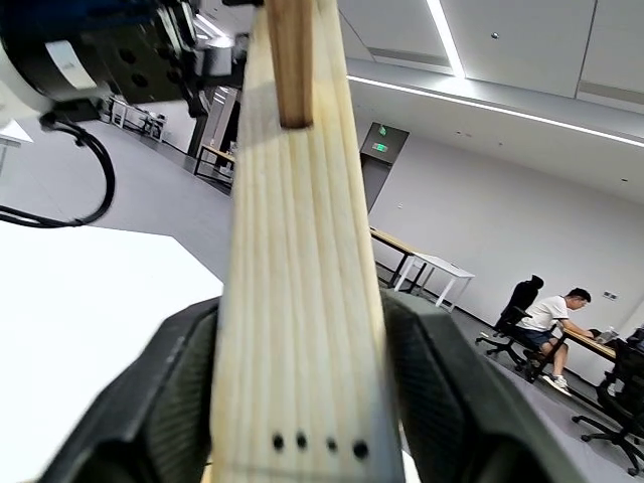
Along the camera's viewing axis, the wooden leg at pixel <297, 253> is 8.4 centimeters out.
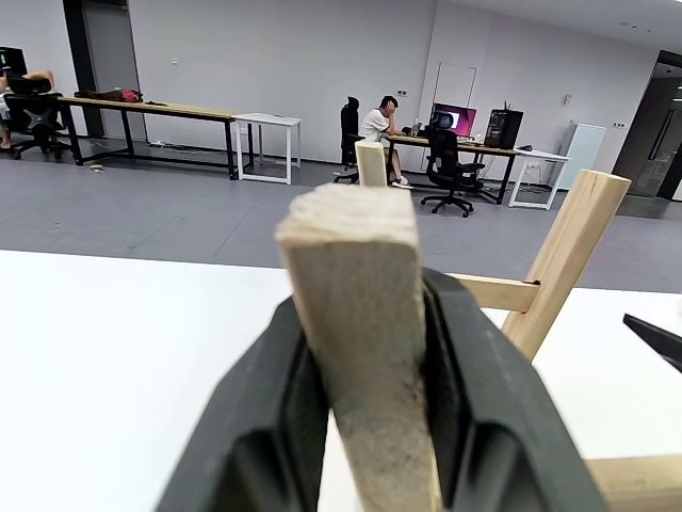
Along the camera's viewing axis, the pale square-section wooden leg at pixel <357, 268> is 5.9 centimeters out.
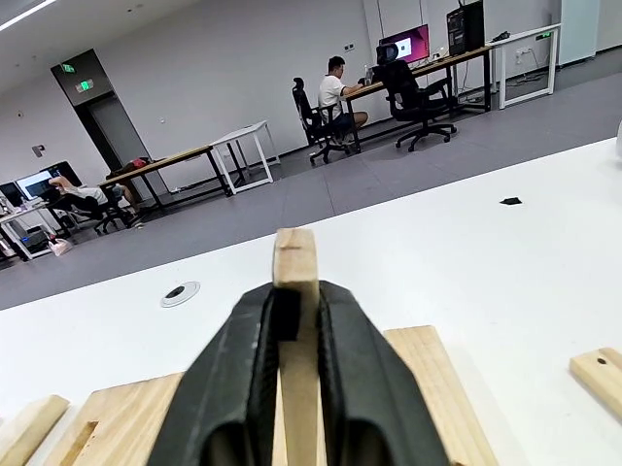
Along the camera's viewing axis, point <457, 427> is 16.3 centimeters out.
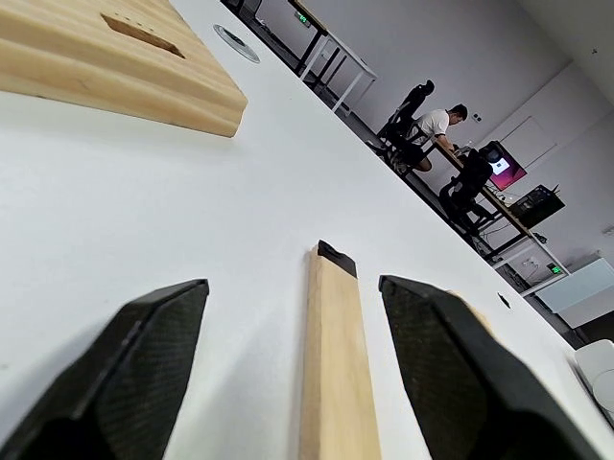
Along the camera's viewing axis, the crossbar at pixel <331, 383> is 12.2 centimeters out.
